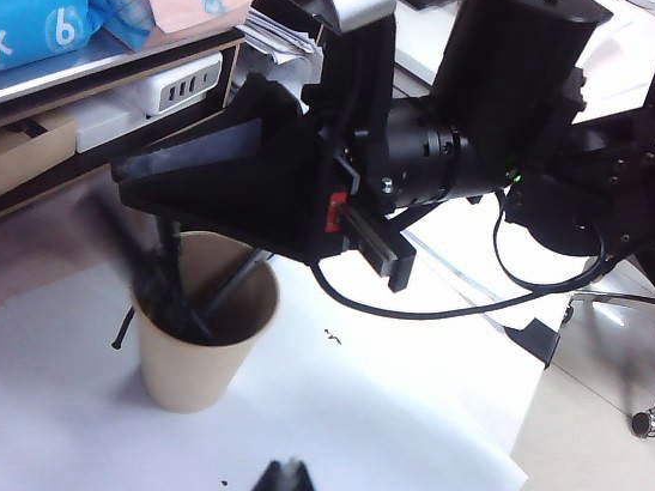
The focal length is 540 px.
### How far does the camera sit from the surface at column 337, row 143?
The surface at column 337, row 143 sits about 218 millimeters away.

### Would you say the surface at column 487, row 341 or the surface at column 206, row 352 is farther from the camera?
It would be the surface at column 487, row 341.

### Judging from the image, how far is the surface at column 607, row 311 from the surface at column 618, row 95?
Around 1070 millimeters.

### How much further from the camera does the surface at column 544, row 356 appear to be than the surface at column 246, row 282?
It's 148 millimeters deeper.

